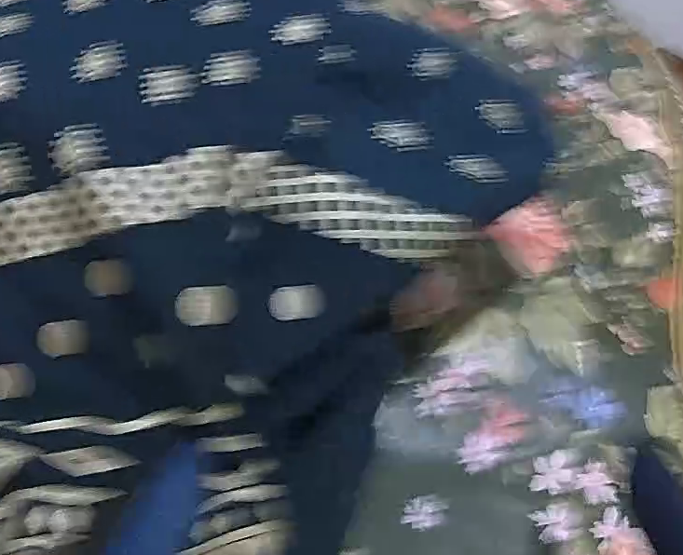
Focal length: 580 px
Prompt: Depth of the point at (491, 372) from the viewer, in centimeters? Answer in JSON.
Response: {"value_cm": 18.8}

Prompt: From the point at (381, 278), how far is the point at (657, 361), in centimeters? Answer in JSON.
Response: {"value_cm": 15.0}

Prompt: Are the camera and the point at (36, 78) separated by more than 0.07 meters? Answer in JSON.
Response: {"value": true}

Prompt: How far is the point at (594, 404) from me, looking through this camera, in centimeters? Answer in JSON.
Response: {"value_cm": 18.1}

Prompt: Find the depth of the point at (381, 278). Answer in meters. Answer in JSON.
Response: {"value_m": 0.139}

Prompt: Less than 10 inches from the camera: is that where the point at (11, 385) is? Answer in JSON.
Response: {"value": true}

